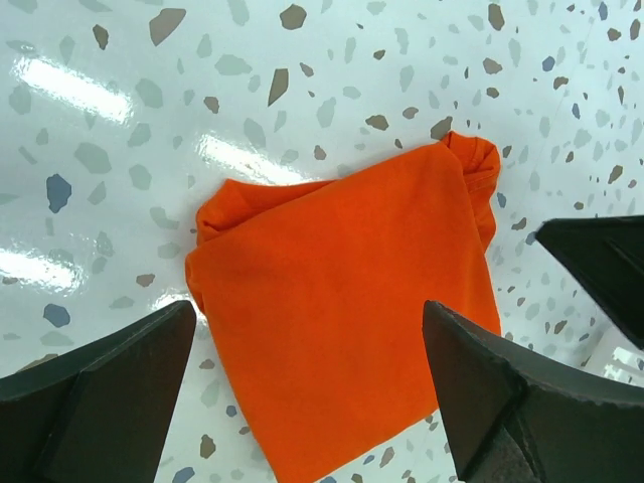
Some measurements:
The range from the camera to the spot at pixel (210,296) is 22.2 cm.
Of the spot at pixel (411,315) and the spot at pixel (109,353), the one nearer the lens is the spot at pixel (109,353).
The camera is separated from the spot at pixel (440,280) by 29.7 cm.
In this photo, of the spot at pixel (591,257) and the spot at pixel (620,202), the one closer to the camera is the spot at pixel (591,257).
